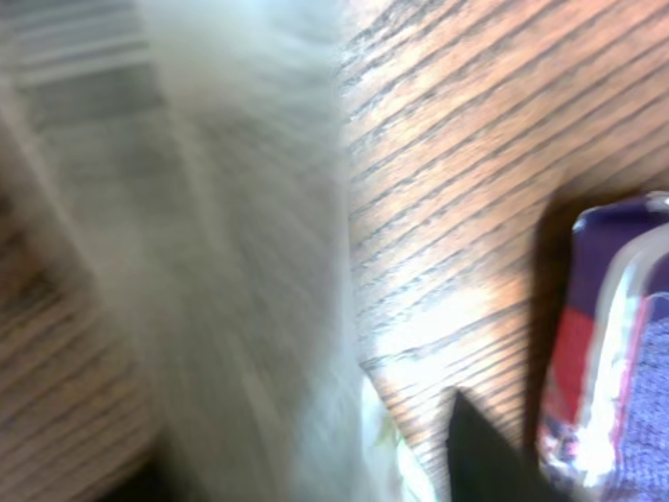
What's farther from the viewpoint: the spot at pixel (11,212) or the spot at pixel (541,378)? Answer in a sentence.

As for the spot at pixel (11,212) and the spot at pixel (541,378), the farther away is the spot at pixel (541,378).

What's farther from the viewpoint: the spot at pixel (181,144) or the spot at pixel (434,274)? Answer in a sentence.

As for the spot at pixel (181,144) and the spot at pixel (434,274), the farther away is the spot at pixel (434,274).

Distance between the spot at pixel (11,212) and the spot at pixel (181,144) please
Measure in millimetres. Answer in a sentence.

The estimated distance from the spot at pixel (181,144) to the spot at pixel (11,212) is 40 millimeters.

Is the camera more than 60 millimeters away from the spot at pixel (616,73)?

yes

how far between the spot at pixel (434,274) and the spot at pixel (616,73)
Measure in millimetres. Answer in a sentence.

The real-world distance between the spot at pixel (434,274) and the spot at pixel (616,73) is approximately 70 millimeters.

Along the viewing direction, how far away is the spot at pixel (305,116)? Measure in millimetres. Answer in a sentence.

The camera sees the spot at pixel (305,116) at a depth of 103 millimeters.

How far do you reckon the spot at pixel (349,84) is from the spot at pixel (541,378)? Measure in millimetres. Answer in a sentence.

A straight line from the spot at pixel (349,84) to the spot at pixel (541,378) would be 115 millimeters long.

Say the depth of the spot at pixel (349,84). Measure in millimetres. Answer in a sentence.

The camera is separated from the spot at pixel (349,84) by 103 millimeters.

